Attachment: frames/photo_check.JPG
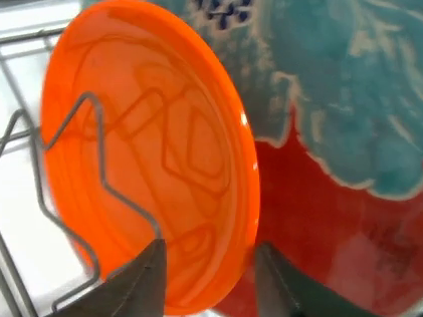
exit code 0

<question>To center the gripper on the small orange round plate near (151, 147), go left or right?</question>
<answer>left</answer>
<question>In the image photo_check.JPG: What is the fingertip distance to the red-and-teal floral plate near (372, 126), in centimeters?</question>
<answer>7.2</answer>
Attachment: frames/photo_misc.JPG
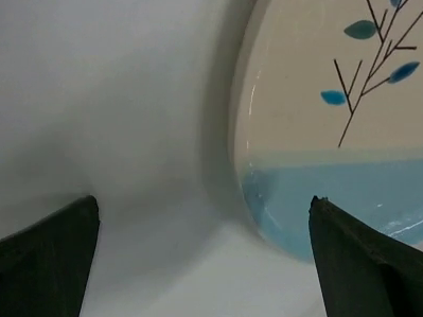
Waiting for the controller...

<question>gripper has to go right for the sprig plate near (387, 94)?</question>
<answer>yes</answer>
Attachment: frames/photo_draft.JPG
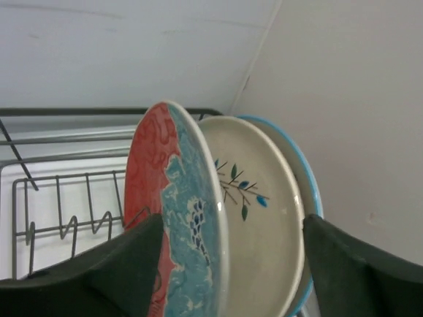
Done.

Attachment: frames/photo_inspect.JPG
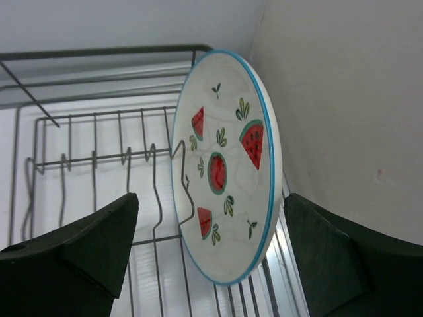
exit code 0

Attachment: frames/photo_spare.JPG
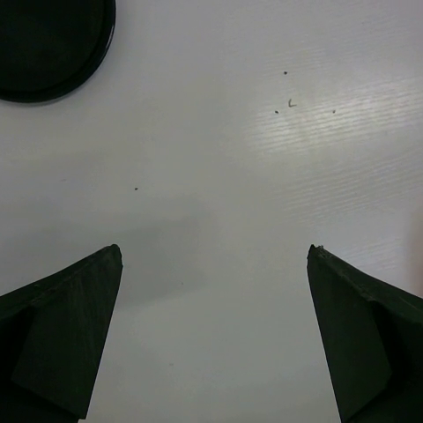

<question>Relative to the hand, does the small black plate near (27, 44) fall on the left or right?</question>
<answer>left</answer>
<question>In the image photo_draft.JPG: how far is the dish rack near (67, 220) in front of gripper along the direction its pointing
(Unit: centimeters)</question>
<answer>9.6</answer>
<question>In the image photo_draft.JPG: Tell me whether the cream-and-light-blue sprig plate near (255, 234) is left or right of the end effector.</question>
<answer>right</answer>
